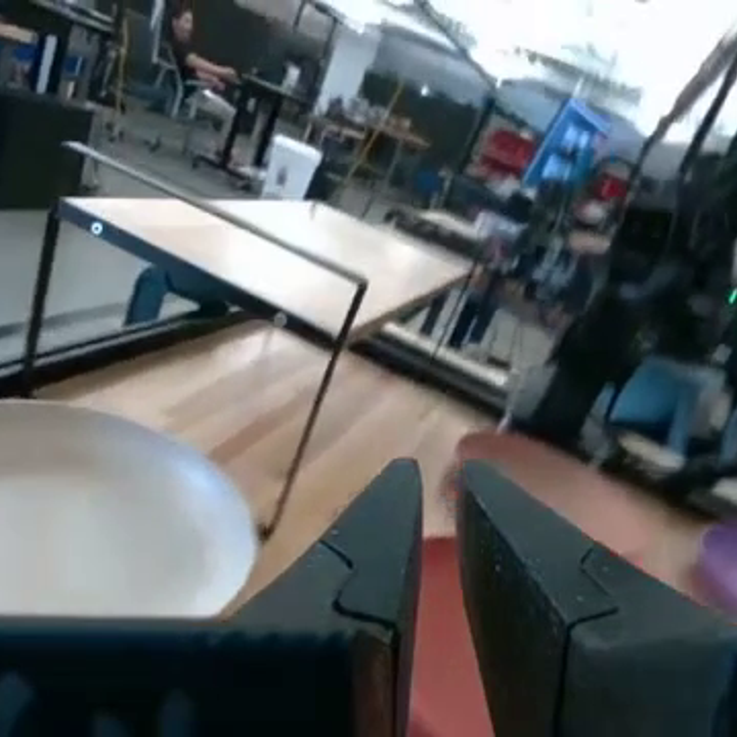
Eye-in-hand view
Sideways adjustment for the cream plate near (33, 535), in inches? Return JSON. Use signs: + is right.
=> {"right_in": -7.7}
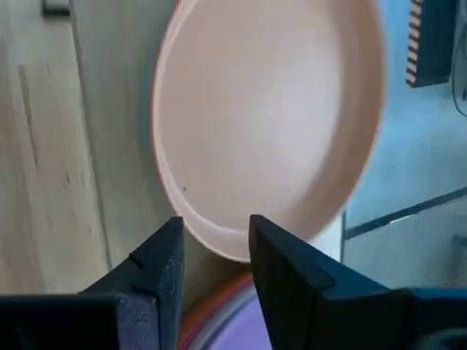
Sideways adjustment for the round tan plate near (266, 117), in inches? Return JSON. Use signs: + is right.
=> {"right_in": 1.6}
